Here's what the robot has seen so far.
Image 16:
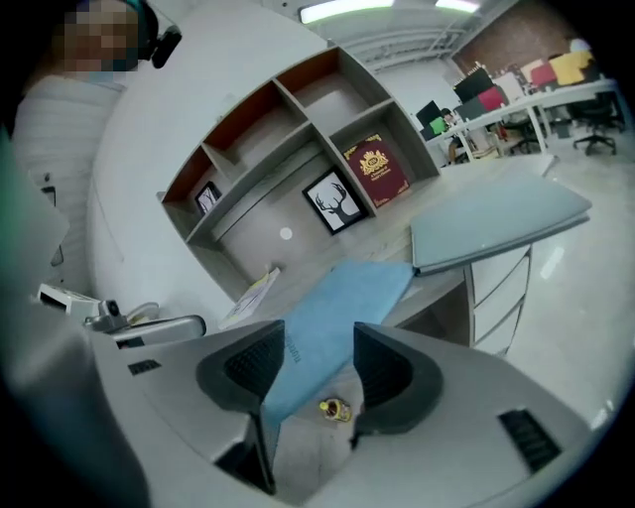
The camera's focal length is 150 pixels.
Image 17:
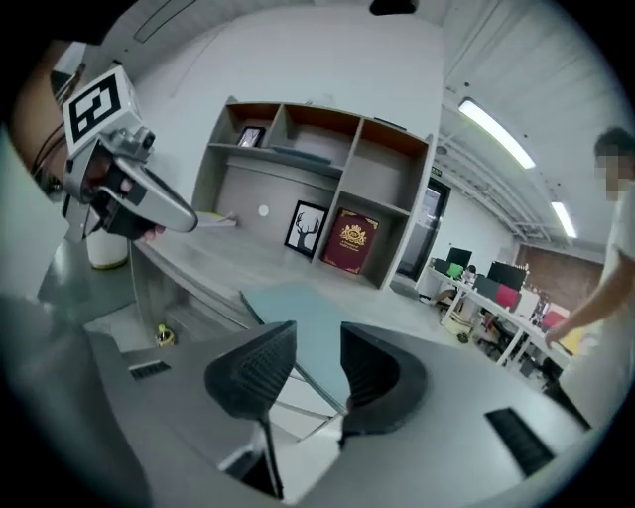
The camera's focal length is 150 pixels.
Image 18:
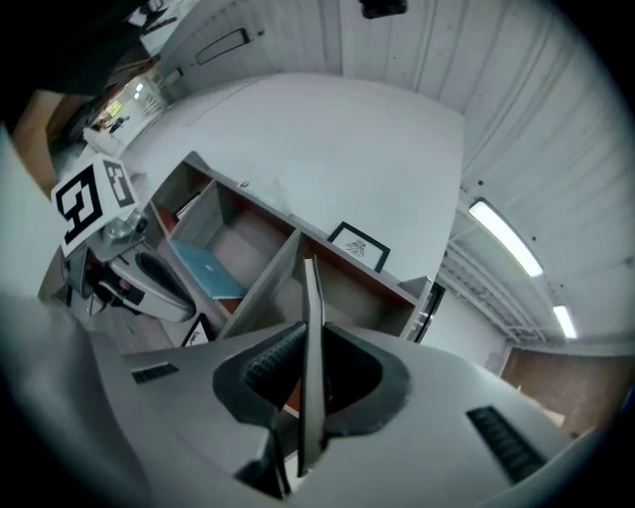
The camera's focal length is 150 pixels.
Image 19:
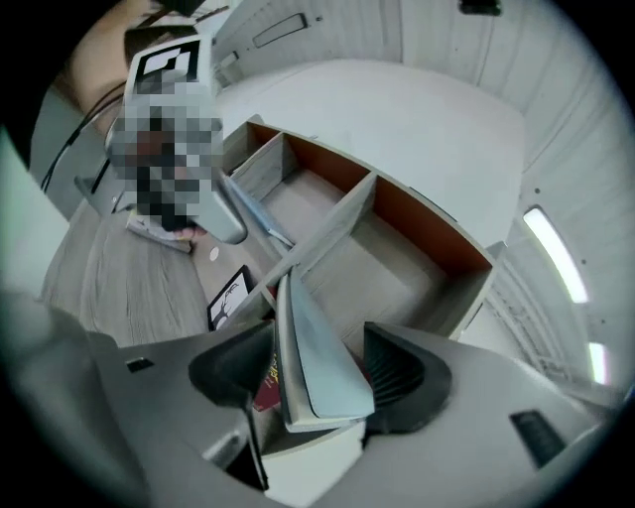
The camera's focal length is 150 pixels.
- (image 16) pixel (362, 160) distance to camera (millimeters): 441
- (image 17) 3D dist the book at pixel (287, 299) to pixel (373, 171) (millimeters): 580
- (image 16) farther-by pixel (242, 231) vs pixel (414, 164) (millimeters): 155
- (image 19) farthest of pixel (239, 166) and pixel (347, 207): pixel (239, 166)
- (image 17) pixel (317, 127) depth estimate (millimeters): 544
